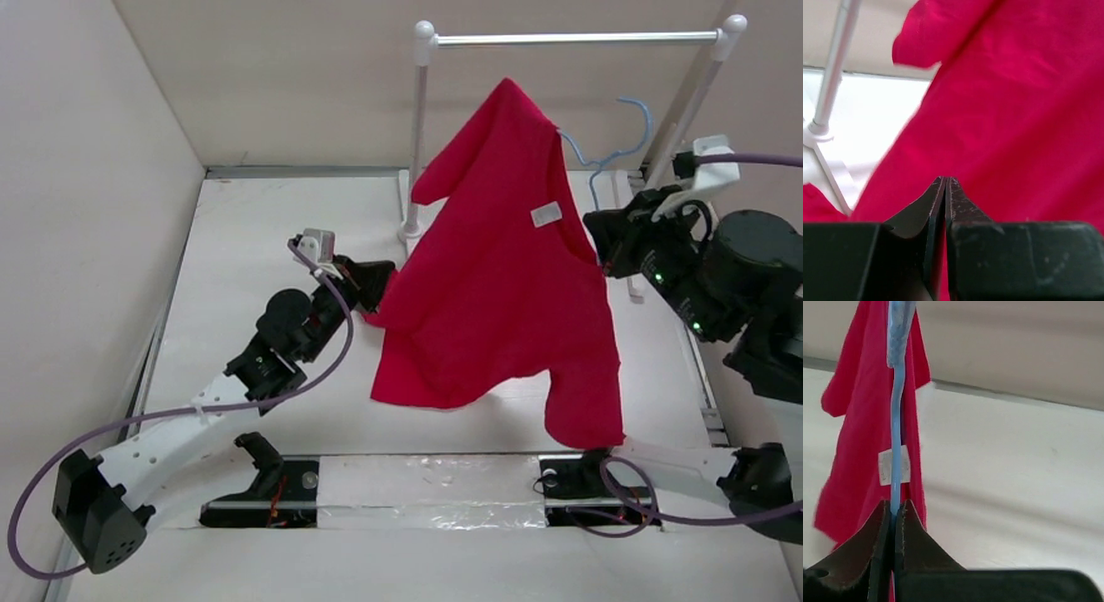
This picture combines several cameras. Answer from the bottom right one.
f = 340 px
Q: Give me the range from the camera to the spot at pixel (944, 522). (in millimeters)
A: 664 mm
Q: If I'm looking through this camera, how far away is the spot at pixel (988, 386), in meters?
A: 0.873 m
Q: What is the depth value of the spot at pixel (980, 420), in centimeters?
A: 80.5 cm
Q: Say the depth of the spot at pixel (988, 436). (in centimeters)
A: 78.1 cm
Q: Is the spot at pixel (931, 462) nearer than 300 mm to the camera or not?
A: No
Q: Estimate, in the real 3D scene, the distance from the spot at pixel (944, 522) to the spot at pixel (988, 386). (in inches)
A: 14.9 in
